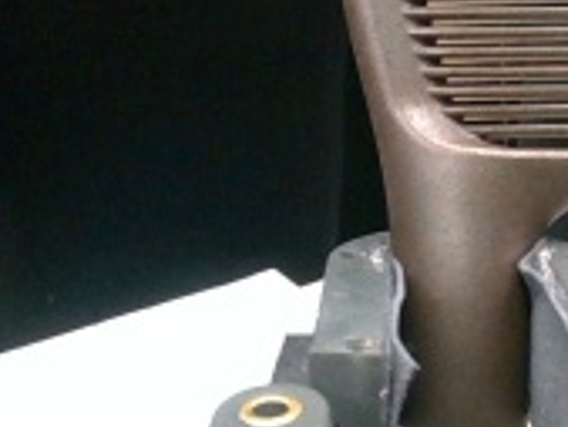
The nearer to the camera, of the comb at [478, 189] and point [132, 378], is the comb at [478, 189].
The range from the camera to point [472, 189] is 9 cm.
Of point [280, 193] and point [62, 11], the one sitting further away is point [280, 193].
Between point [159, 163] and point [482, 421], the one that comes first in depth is point [482, 421].
